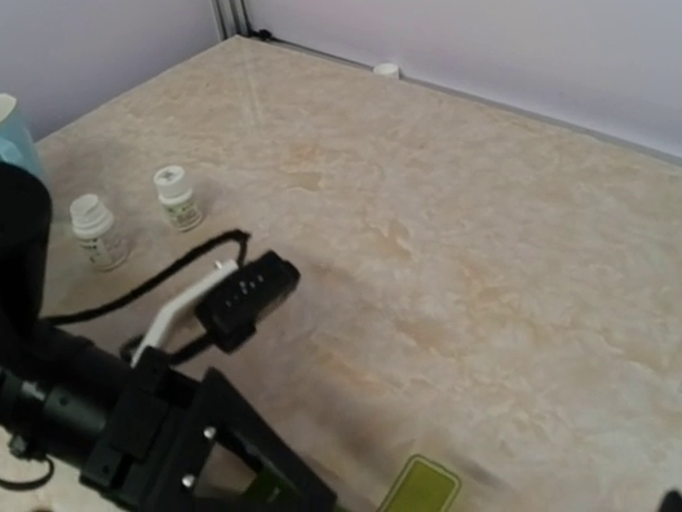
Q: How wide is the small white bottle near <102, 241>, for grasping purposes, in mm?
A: Close to 32 mm.
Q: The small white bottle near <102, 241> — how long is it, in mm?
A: My estimate is 63 mm.
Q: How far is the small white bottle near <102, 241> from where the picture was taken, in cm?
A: Its depth is about 50.0 cm.
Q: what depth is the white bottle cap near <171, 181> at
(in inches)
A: Looks like 20.5 in.
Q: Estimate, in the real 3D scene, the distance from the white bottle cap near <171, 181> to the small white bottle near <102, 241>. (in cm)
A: It comes to 7.2 cm.
